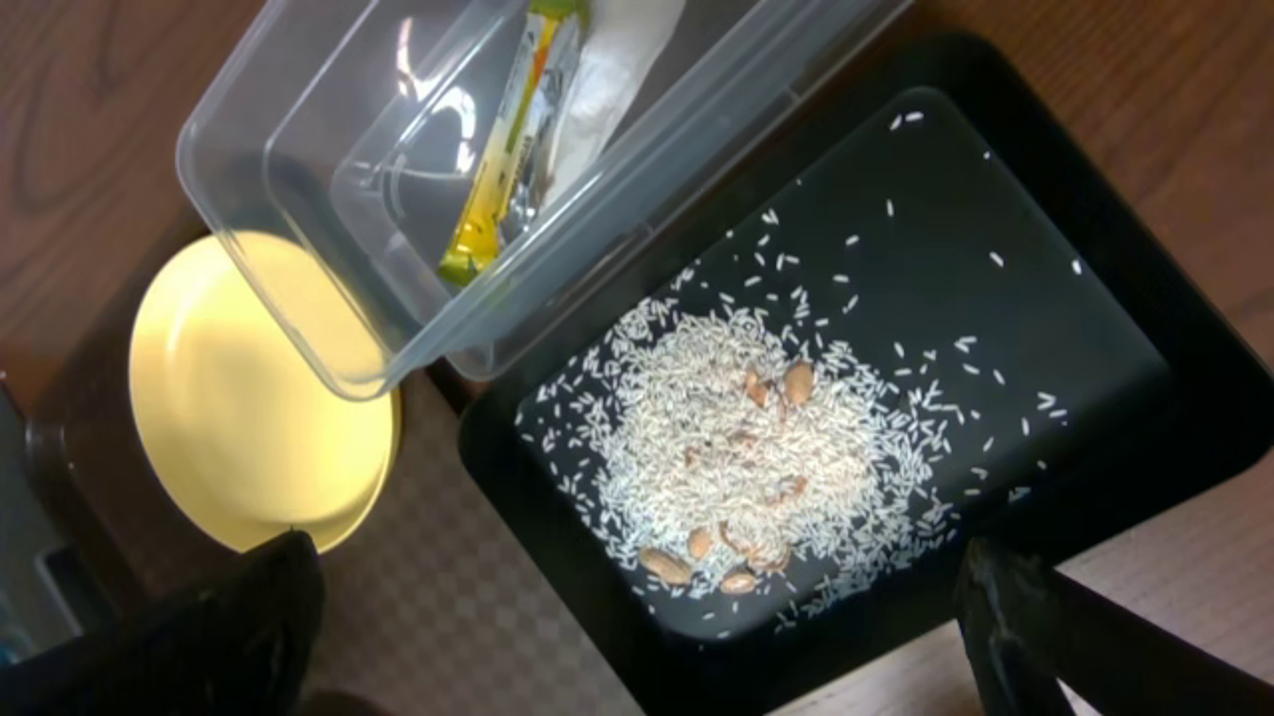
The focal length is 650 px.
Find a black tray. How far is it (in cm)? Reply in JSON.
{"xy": [1125, 347], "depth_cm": 25.0}
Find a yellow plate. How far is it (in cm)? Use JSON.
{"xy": [267, 450], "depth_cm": 38.1}
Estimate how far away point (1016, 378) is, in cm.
26.2
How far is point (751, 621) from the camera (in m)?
0.311
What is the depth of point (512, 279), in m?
0.230
